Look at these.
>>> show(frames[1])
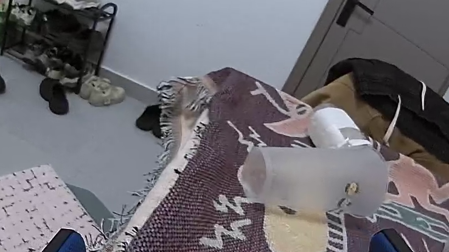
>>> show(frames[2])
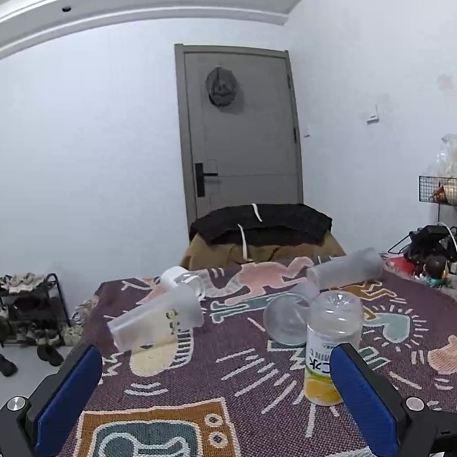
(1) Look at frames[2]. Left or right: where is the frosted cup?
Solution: left
